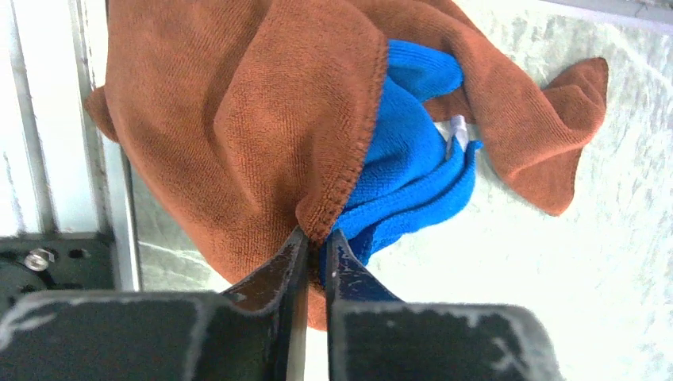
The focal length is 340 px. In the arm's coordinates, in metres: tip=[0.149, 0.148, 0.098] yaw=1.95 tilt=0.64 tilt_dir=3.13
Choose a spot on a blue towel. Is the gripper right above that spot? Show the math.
Blue towel: pixel (414, 186)
Where the gripper would land: (290, 178)
Error right in the picture ≈ 0.046 m
Error up in the picture ≈ 0.016 m, after correcting for the viewing angle (in raw pixels, the point is below the landing spot)
Picture right, in the arm's axes = (cos(yaw), sin(yaw)) = (cos(1.95), sin(1.95)) = (-0.370, 0.929)
Picture up, in the arm's axes = (-sin(yaw), cos(yaw)) = (-0.929, -0.370)
Move = error right × picture right + error up × picture up = 0.046 × (-0.370, 0.929) + 0.016 × (-0.929, -0.370) = (-0.032, 0.037) m
New position = tip + move = (0.149, 0.148) + (-0.032, 0.037) = (0.117, 0.185) m
Length of the move = √((-0.032)² + 0.037²) = 0.049 m
Lined up (within 0.02 m)? 0.049 ≥ 0.02, so no
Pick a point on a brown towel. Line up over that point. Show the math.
Brown towel: pixel (234, 105)
Where the gripper would land: (290, 178)
Error right in the picture ≈ -0.034 m
Error up in the picture ≈ 0.053 m
Picture right, in the arm's axes = (cos(yaw), sin(yaw)) = (cos(1.95), sin(1.95)) = (-0.370, 0.929)
Picture up, in the arm's axes = (-sin(yaw), cos(yaw)) = (-0.929, -0.370)
Move = error right × picture right + error up × picture up = -0.034 × (-0.370, 0.929) + 0.053 × (-0.929, -0.370) = (-0.037, -0.051) m
New position = tip + move = (0.149, 0.148) + (-0.037, -0.051) = (0.112, 0.097) m
Length of the move = √((-0.037)² + (-0.051)²) = 0.063 m
Lined up to begin with (within 0.02 m)? 0.063 ≥ 0.02, so no
